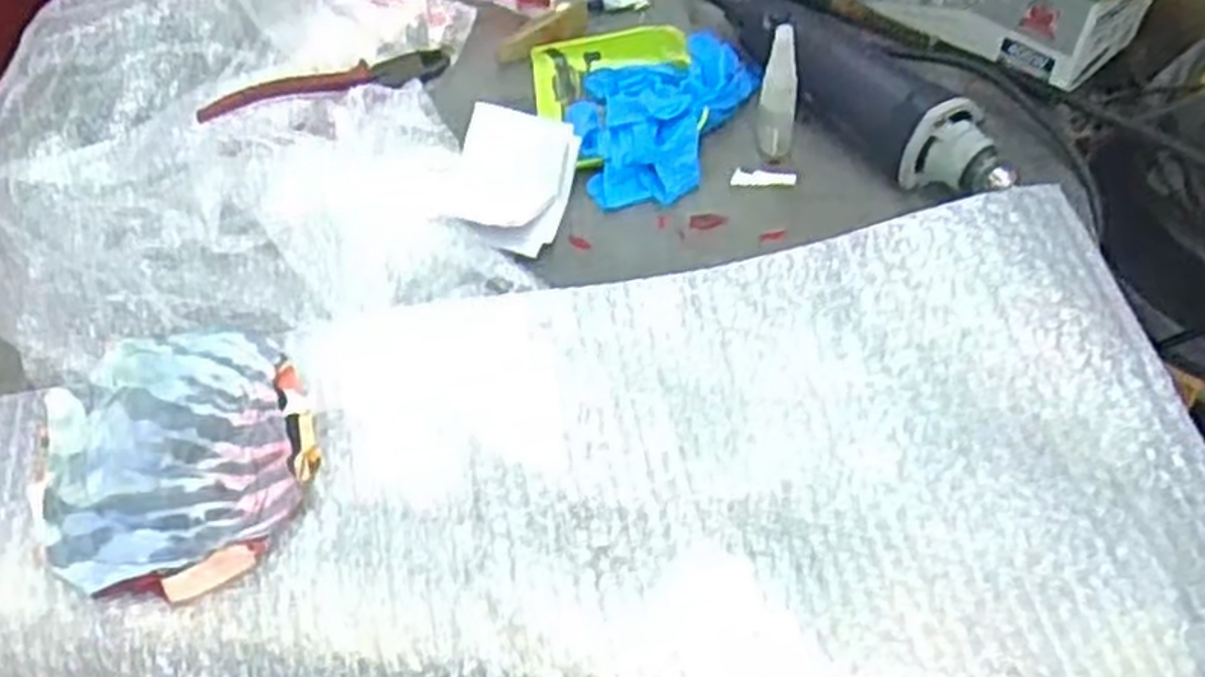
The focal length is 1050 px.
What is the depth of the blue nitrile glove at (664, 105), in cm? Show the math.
Opposite edges: (580, 152), (758, 86)
Actual span ~ 13.3 cm
Span in the image = sqrt((758 - 580)**2 + (152 - 86)**2) = 190 px
Distance = focal length * actual span / span in the image = 1050 * 13.3 / 190 = 73.5 cm
